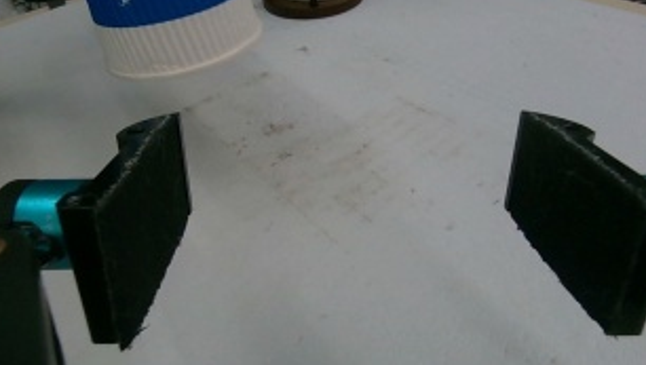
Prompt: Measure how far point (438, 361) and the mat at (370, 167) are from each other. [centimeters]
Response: Roughly 12 centimetres

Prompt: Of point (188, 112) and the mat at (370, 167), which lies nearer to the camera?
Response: The mat at (370, 167)

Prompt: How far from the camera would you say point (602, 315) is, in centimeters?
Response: Roughly 8 centimetres

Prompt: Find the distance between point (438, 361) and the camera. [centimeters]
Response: Roughly 19 centimetres

